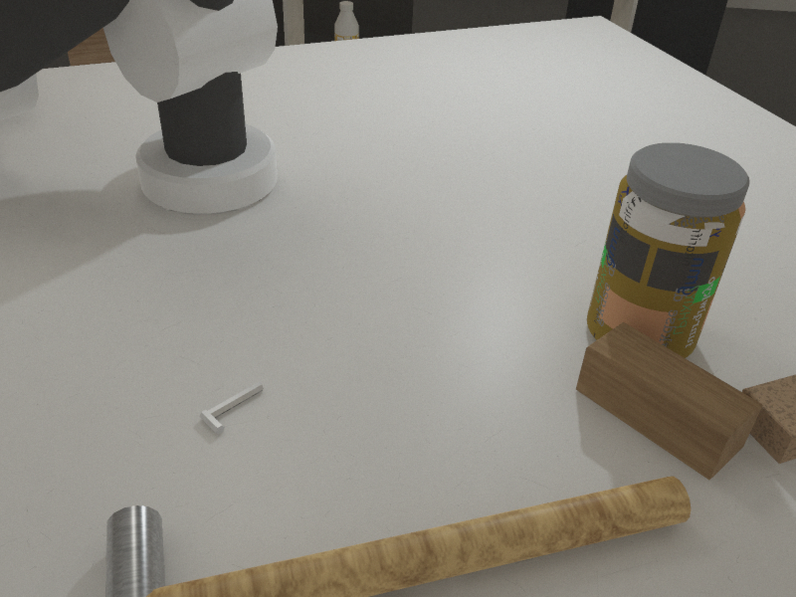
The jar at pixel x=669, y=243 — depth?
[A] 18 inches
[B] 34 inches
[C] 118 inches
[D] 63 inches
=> A
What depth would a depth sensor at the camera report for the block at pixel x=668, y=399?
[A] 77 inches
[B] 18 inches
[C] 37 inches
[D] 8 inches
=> B
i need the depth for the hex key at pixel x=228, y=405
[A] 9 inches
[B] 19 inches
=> B
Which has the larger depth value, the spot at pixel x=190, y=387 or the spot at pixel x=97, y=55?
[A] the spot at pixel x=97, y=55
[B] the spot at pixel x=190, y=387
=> A
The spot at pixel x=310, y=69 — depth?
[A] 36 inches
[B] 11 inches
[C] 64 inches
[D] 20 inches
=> A
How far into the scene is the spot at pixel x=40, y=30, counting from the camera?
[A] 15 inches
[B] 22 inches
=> B
